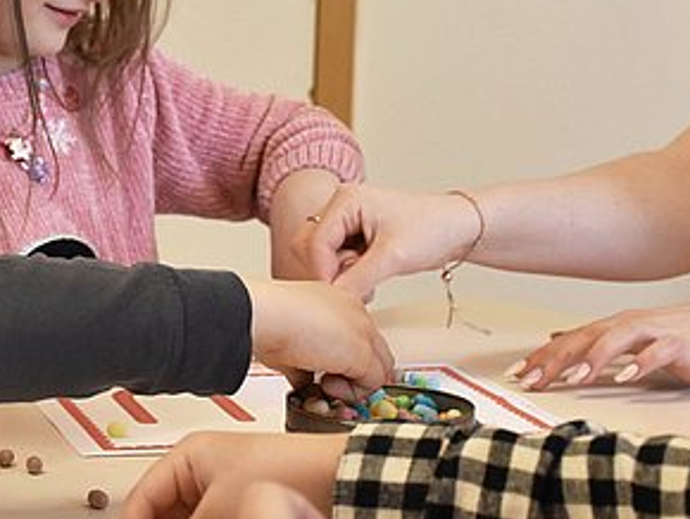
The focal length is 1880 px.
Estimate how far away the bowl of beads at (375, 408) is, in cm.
122.0
